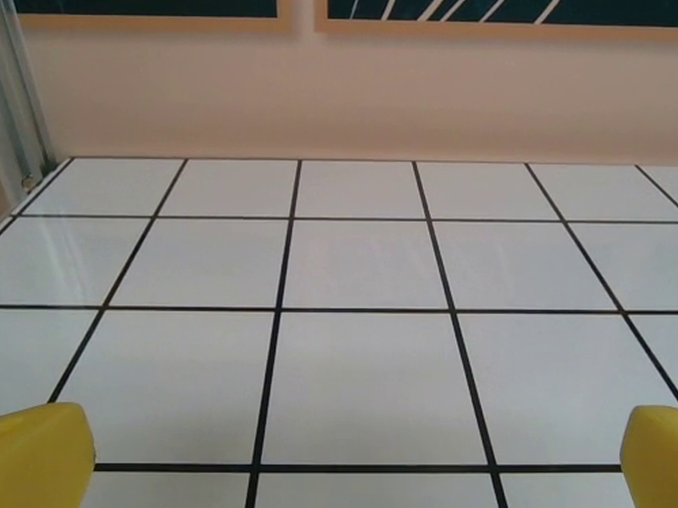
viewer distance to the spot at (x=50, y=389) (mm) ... 261
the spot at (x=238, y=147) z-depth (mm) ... 505
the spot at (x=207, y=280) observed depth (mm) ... 331
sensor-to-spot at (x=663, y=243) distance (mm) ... 368
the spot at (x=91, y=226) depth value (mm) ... 381
